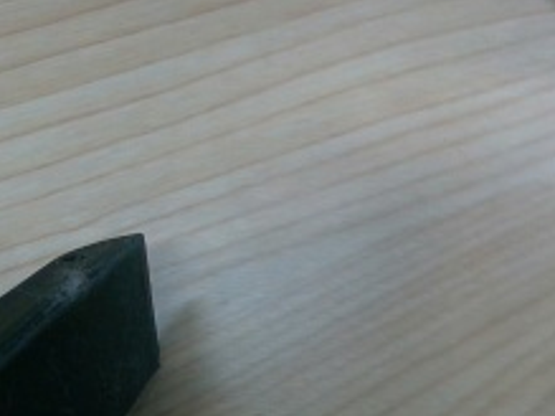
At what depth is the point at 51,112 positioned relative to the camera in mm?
136

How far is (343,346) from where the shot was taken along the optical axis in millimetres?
102

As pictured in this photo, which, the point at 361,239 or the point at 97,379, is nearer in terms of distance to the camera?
the point at 97,379

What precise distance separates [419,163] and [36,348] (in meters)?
0.080

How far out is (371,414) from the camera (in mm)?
95

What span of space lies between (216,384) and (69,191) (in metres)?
0.053

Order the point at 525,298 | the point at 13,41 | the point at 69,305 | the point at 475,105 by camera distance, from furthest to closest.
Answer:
the point at 13,41, the point at 475,105, the point at 525,298, the point at 69,305

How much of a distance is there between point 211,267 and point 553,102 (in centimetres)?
8.4

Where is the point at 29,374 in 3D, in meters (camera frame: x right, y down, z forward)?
(-0.027, 0.019, 0.066)

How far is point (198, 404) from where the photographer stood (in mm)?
102

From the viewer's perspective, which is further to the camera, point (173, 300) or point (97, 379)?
point (173, 300)

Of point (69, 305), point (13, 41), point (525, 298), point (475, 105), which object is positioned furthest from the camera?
point (13, 41)

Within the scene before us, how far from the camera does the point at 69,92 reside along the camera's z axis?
13.8 centimetres

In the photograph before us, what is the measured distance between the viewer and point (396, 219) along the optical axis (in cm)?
11.2

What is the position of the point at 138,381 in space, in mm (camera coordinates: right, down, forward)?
(-21, 27, 89)

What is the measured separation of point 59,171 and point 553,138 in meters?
0.108

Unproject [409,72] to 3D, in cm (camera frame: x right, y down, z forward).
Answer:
(3.1, -3.2, 12.8)

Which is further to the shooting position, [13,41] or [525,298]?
[13,41]

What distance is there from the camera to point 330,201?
0.116 metres

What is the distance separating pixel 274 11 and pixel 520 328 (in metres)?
0.096

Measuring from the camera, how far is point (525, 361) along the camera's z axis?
95mm

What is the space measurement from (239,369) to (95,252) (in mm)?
35

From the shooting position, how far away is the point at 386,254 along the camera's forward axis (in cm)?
10.9
